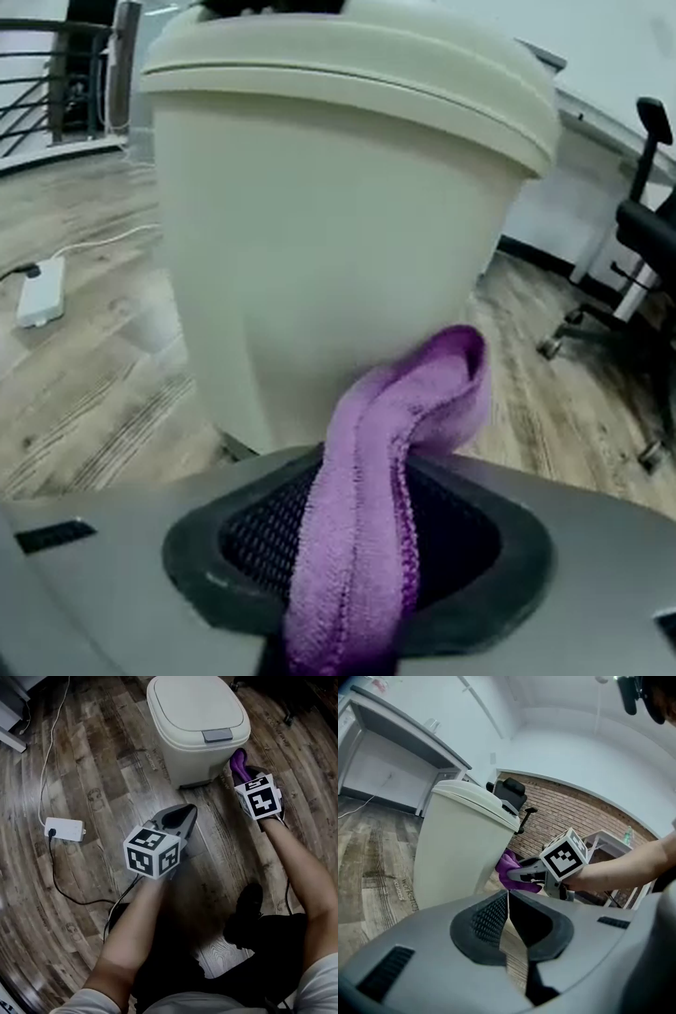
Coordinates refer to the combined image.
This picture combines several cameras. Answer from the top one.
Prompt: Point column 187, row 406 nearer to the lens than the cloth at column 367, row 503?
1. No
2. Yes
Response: 1

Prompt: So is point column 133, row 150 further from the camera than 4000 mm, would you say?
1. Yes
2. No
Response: 2

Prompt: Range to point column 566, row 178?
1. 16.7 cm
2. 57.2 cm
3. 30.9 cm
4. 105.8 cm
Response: 4

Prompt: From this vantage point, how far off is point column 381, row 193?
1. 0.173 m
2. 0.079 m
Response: 2

